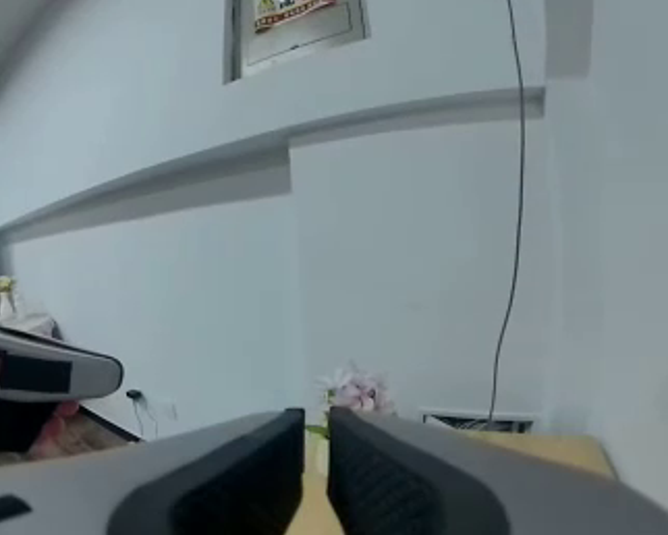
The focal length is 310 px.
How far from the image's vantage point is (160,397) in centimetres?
136.6

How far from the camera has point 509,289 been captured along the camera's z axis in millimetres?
697

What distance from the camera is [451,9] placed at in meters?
0.601

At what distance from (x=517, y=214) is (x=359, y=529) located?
749mm

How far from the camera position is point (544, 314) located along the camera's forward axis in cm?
67.0

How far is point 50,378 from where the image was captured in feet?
0.424

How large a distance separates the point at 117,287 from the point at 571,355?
5.997 feet

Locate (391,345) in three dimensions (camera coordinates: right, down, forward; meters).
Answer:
(0.153, 0.208, 0.821)

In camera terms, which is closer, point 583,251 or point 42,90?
point 583,251

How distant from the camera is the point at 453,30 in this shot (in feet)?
1.998

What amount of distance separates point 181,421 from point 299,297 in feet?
3.319

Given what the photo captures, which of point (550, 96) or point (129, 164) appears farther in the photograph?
point (129, 164)

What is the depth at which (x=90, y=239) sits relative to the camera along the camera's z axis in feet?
4.787

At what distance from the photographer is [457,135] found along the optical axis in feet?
2.283

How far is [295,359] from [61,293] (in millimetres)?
1856

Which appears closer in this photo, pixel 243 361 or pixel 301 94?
pixel 301 94

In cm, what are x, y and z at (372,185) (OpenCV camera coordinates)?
(10.0, -21.0, 78.7)

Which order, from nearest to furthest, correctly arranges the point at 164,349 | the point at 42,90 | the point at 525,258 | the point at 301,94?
the point at 525,258 < the point at 301,94 < the point at 164,349 < the point at 42,90

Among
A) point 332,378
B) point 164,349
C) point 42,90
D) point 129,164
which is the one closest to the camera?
point 332,378

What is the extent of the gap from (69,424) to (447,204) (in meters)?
2.683

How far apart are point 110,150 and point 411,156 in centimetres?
125.8

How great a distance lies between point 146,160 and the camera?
1033 millimetres

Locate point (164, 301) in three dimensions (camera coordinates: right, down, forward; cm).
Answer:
(-73.8, 15.5, 125.4)
